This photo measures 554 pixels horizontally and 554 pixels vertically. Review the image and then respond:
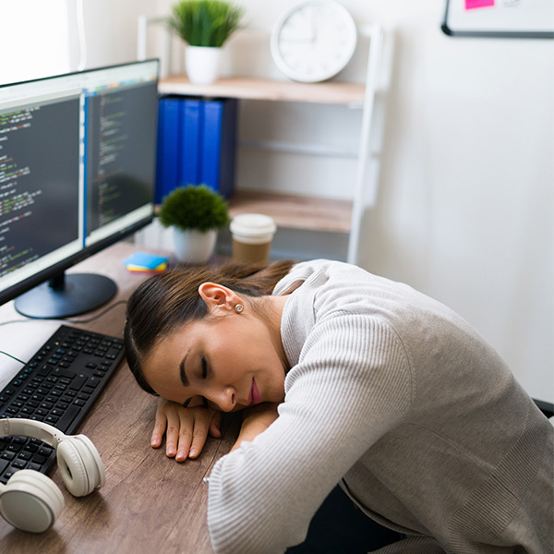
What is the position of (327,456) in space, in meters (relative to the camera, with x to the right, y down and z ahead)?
(0.06, 0.21, 0.71)

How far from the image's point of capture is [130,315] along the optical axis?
1010mm

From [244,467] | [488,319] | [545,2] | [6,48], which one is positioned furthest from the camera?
[488,319]

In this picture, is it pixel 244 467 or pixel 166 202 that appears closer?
pixel 244 467

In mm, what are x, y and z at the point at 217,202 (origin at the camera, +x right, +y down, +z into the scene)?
(-148, -185, 1543)

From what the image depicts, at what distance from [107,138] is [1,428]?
72cm

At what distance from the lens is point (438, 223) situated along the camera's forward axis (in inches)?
88.7

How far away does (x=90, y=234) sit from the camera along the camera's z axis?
137 centimetres

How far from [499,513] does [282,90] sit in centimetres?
141

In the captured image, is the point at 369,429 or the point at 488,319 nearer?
the point at 369,429

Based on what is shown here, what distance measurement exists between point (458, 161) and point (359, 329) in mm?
1536

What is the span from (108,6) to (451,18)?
1091mm

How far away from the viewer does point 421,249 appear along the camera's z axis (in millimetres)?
2297

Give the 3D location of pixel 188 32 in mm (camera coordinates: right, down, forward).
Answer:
(-280, -776, 1973)

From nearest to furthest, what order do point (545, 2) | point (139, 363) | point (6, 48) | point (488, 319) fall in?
point (139, 363), point (6, 48), point (545, 2), point (488, 319)

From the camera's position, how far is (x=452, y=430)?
88cm

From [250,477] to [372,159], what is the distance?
66.4 inches

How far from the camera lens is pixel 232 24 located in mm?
1963

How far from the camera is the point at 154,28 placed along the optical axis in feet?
7.15

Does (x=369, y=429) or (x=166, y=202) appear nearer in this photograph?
(x=369, y=429)

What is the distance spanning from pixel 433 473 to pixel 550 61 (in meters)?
1.63

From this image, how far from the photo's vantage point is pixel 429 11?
2.03 m

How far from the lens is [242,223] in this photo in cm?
156
